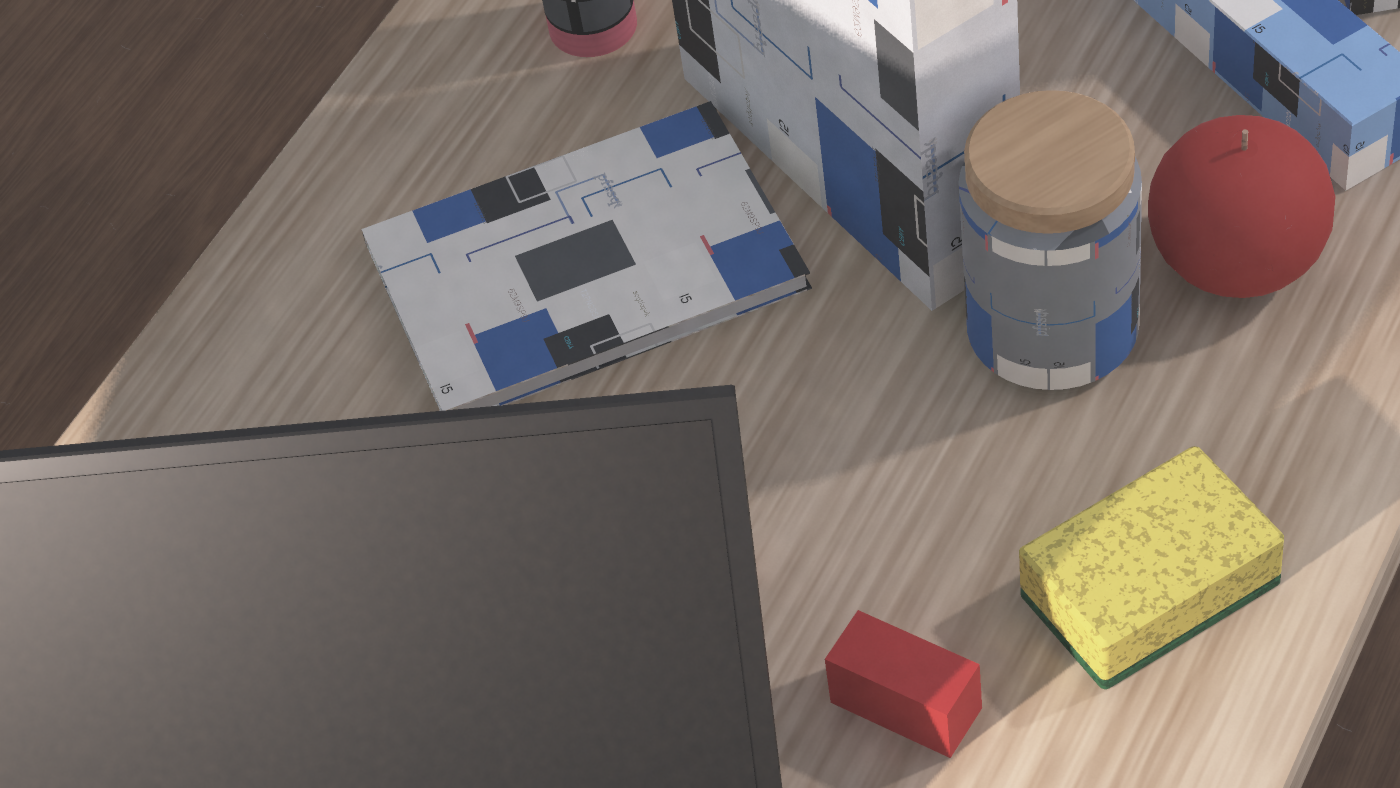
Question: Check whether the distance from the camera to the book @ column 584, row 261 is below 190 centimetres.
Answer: yes

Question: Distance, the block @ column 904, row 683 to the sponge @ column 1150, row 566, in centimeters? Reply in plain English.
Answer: My estimate is 10.9 centimetres.

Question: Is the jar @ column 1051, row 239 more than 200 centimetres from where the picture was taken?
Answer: no

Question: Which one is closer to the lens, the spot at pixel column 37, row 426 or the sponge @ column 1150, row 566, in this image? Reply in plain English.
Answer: The sponge @ column 1150, row 566, it seems.

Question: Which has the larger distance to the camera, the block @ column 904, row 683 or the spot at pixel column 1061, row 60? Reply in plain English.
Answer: Probably the spot at pixel column 1061, row 60.

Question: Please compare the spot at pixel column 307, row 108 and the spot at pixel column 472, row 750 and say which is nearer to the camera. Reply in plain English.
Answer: the spot at pixel column 472, row 750

